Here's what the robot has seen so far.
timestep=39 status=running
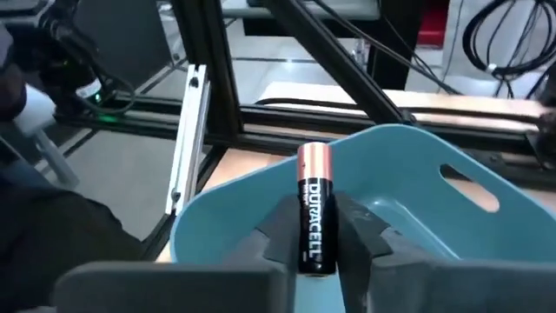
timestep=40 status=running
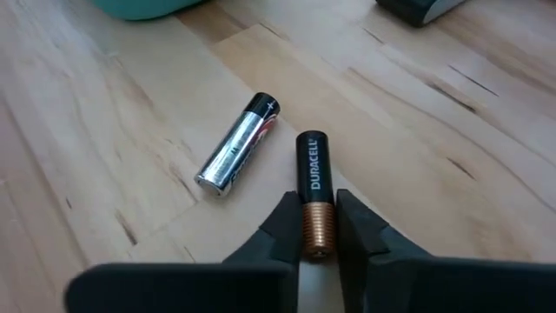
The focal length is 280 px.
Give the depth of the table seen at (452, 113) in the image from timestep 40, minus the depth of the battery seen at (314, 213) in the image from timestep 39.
5.7 cm
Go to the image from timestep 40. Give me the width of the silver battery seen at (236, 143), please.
1.2 cm
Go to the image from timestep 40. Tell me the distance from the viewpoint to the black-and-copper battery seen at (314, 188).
10.0 cm
